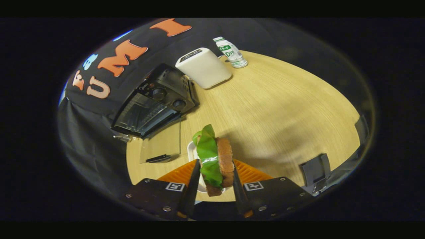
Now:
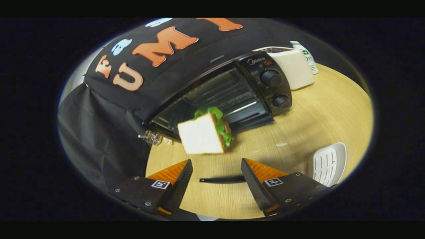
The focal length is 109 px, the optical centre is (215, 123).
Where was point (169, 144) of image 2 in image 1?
[136, 140]
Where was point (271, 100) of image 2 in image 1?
[171, 105]
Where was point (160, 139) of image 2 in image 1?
[131, 136]
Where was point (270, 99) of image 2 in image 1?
[170, 104]
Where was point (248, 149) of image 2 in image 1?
[170, 138]
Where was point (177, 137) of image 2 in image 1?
[137, 134]
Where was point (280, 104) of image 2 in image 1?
[179, 106]
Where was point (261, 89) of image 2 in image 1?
[163, 100]
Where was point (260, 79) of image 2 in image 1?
[158, 95]
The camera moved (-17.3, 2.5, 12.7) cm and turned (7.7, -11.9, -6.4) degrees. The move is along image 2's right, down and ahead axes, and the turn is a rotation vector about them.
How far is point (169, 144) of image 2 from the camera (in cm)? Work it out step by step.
In image 1: (136, 140)
Lens distortion: too large to triangulate
Depth by eye: about 56.0 cm
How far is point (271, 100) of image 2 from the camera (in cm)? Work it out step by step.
In image 1: (171, 105)
Lens distortion: too large to triangulate
Depth by eye: about 20.8 cm
